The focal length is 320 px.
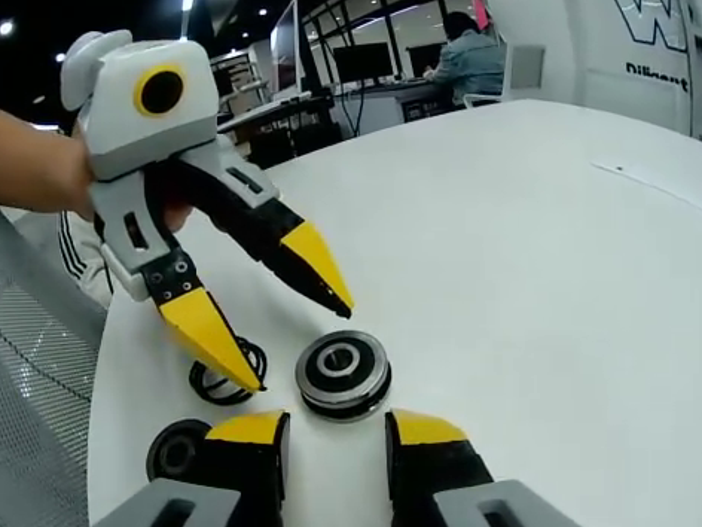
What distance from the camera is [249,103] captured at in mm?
3767

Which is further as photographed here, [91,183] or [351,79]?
[351,79]

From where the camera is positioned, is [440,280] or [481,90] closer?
[440,280]

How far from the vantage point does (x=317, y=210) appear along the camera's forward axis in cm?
33.4

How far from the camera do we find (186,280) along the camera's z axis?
4.62 inches

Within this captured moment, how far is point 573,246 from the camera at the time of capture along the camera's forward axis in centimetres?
19.2

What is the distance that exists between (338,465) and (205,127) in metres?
0.18

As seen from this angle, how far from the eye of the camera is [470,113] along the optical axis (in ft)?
2.21

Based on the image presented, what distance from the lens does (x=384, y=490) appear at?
0.317ft

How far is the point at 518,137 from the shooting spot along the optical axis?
44.9 cm

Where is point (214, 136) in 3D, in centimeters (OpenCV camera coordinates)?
(-8.0, -7.6, 16.4)

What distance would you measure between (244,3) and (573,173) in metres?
0.79

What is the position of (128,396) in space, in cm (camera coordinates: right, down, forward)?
(-14.2, 8.7, 15.3)

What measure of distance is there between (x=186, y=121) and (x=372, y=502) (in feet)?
0.63

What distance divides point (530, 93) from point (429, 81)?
2.197ft

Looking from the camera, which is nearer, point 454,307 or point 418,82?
point 454,307

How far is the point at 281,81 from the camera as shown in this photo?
28.60 inches

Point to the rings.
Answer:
(226, 378)

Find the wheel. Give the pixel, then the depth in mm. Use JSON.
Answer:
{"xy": [342, 372], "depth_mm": 128}
